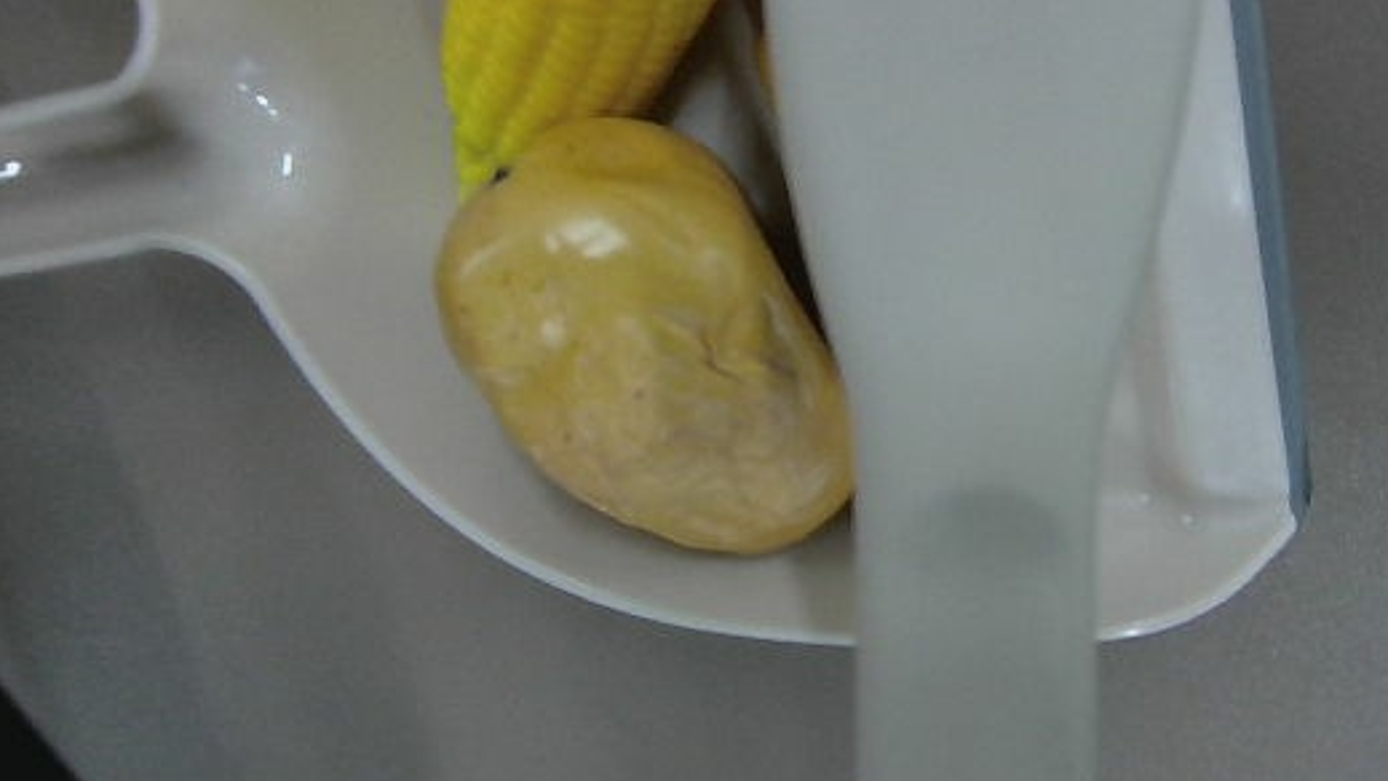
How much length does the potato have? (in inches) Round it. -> 3
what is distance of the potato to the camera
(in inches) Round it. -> 8
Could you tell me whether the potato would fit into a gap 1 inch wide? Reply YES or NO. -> NO
